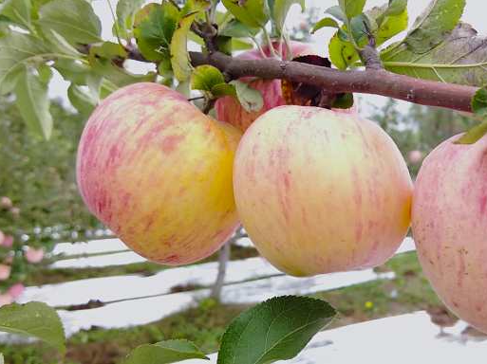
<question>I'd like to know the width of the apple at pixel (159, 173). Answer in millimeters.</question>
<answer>about 80 millimeters</answer>
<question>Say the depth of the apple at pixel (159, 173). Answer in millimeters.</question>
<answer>about 412 millimeters</answer>
